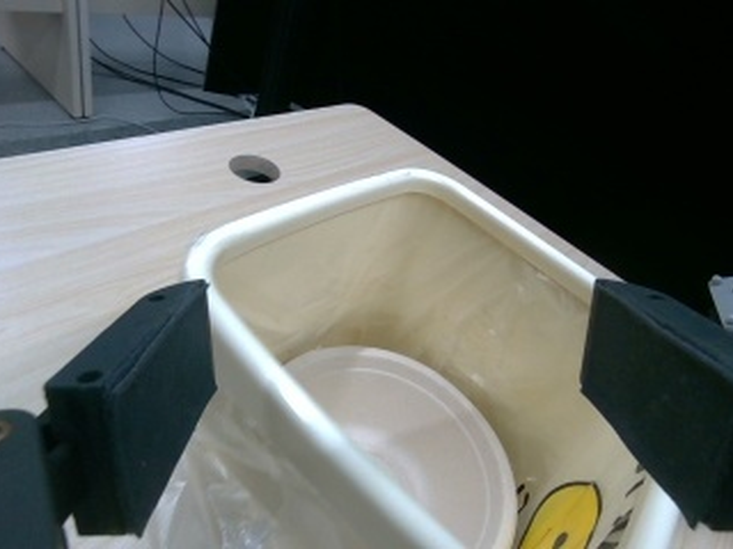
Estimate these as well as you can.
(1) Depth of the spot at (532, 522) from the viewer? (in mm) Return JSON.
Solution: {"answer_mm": 231}
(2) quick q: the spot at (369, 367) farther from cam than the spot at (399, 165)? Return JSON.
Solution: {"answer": false}
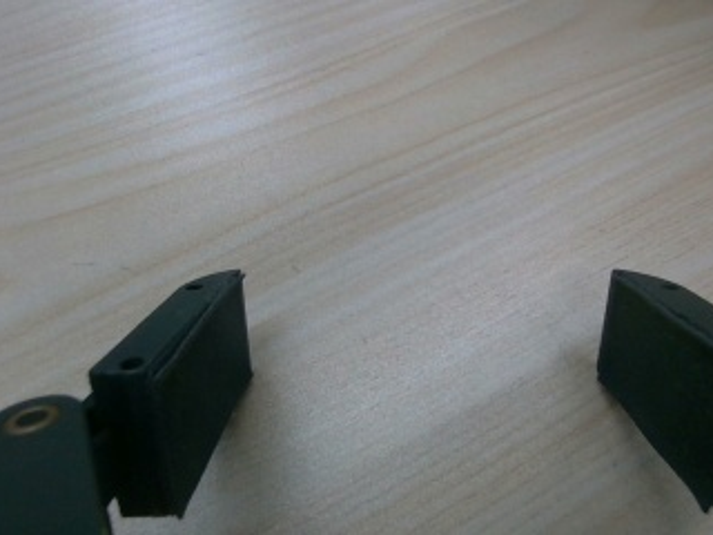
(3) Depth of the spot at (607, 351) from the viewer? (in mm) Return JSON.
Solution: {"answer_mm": 92}
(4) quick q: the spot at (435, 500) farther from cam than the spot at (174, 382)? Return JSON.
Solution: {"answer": true}
